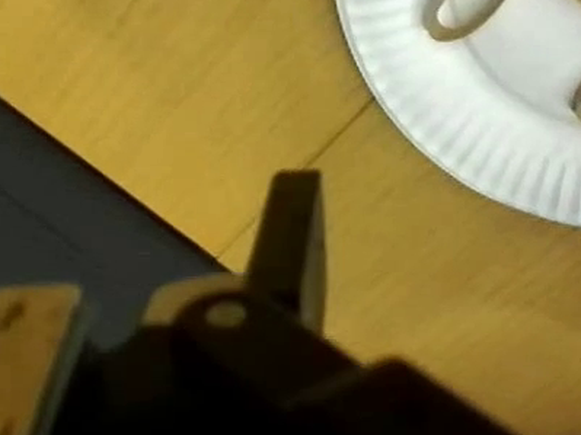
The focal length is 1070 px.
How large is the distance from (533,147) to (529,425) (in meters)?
0.176

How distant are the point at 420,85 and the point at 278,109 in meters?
0.073

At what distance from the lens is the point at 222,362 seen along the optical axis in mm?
108

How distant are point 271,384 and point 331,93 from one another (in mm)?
382

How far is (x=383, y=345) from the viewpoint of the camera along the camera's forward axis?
0.559m

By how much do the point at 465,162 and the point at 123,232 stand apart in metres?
0.190

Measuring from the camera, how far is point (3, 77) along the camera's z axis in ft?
1.743

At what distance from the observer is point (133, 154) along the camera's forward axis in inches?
21.06

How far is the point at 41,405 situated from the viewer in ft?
0.344

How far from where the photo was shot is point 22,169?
1.829ft

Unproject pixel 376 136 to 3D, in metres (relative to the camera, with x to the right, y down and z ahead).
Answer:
(0.039, -0.037, 0.483)

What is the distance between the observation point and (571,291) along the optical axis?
500mm

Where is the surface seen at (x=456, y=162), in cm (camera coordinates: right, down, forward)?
(7.3, -2.4, 46.7)

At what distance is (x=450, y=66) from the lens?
0.446 m

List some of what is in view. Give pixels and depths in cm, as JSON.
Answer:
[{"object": "white paper plate", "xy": [390, 9], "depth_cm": 43.9}]

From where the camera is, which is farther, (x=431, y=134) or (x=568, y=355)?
(x=568, y=355)
